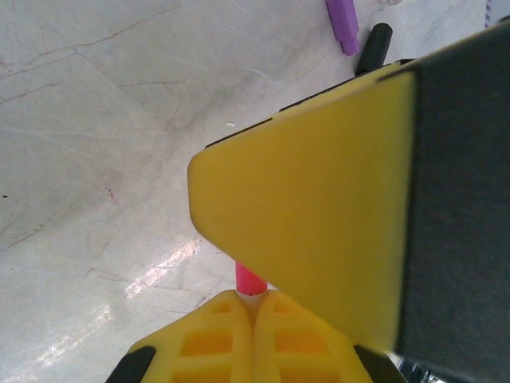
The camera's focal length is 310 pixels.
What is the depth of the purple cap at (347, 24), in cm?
18.6
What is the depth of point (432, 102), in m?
0.033
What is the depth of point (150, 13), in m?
0.115
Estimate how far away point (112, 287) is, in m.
0.122
